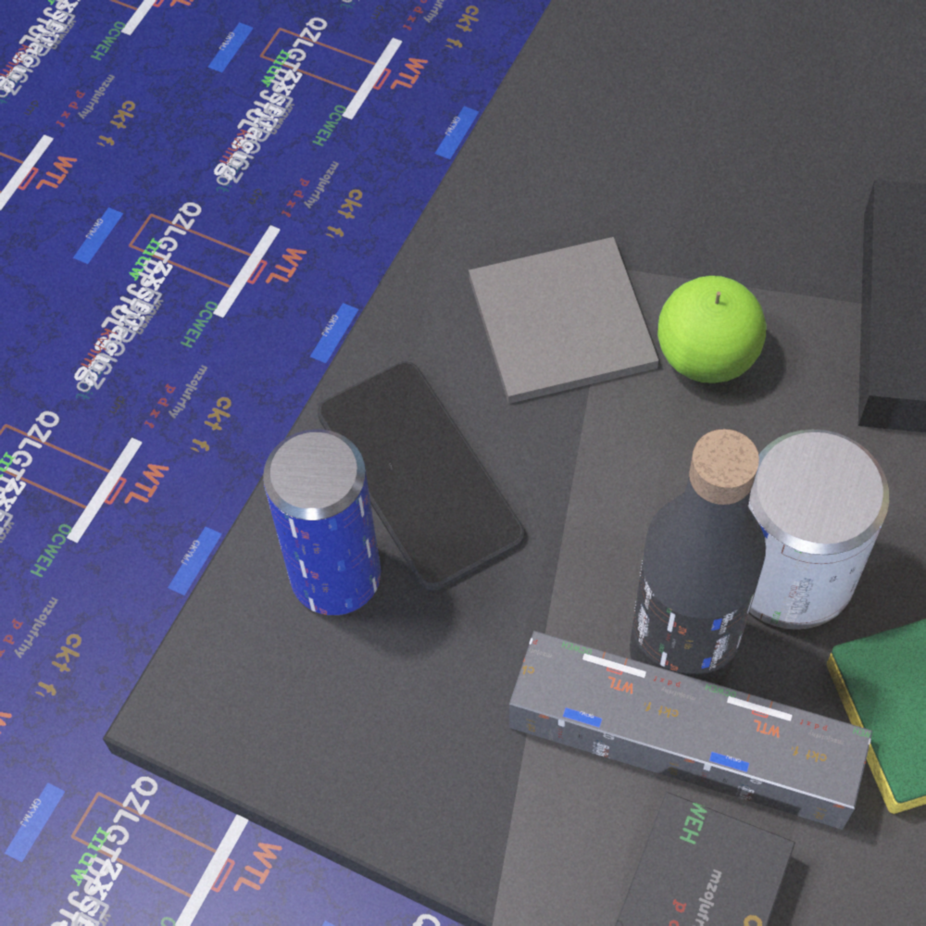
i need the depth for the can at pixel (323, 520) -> Approximately 35.9 inches.
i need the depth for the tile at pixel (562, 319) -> Approximately 43.4 inches.
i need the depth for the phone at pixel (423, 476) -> Approximately 41.6 inches.
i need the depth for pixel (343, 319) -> Approximately 84.3 inches.
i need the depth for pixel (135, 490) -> Approximately 80.3 inches.
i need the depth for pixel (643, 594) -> Approximately 36.3 inches.
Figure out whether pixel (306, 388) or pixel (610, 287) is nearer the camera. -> Pixel (610, 287).
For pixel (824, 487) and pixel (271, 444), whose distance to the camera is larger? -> Pixel (271, 444).
